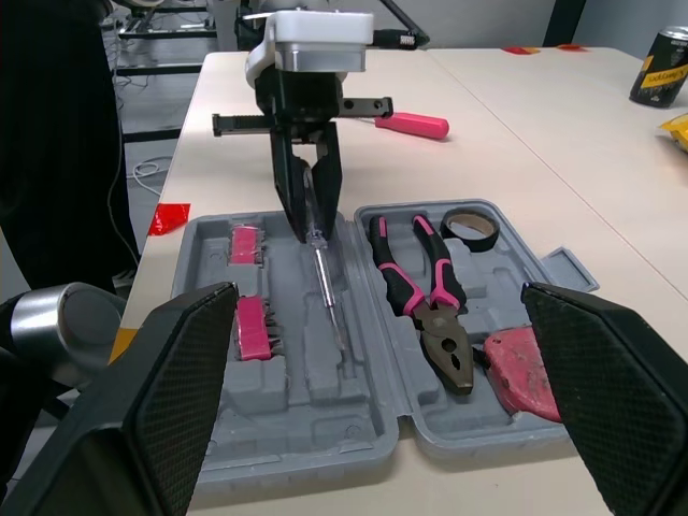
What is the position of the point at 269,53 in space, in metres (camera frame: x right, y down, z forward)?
(-0.041, -0.113, 0.226)

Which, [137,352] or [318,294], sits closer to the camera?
[137,352]

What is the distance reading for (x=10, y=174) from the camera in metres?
0.753

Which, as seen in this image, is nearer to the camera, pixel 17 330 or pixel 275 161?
pixel 275 161

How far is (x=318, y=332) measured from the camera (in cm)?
24.9

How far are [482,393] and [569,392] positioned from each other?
14.7cm

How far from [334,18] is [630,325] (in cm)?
17.0

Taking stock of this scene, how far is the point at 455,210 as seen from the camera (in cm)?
33.8

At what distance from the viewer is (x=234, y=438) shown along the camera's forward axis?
0.202m

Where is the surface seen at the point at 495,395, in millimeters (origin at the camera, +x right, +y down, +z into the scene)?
(80, 72, 220)

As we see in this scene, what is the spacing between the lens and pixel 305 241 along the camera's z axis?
264 mm

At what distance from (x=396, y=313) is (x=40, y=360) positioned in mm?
286

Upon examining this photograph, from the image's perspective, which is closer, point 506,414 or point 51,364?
point 506,414

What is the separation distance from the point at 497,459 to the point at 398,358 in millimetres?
69

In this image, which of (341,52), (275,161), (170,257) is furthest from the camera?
(170,257)

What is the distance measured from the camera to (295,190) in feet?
0.838

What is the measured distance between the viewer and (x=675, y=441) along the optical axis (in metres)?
0.056

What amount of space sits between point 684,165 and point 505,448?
0.436 metres

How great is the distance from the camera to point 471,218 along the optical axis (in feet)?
1.109

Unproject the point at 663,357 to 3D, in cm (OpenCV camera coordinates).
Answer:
(4.9, 1.5, 6.4)

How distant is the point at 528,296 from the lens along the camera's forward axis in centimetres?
10.0

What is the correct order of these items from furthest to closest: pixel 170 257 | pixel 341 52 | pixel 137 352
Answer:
pixel 170 257
pixel 341 52
pixel 137 352

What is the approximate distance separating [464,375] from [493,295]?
0.076 meters
